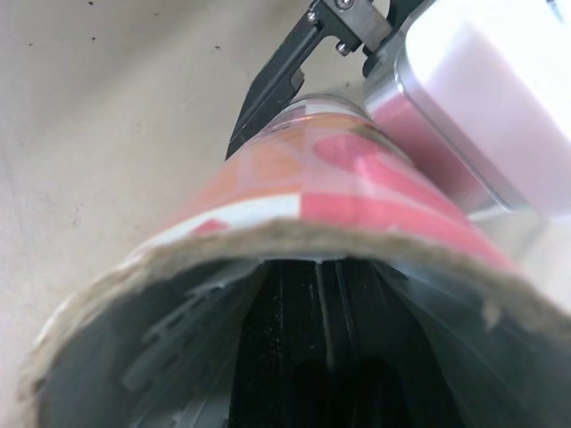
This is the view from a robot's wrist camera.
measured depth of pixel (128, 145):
16 centimeters.
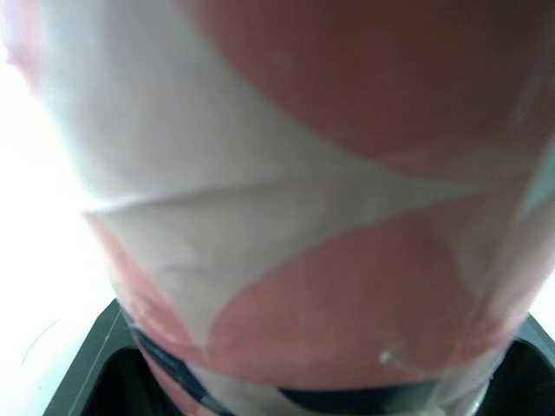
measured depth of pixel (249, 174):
5 centimeters.
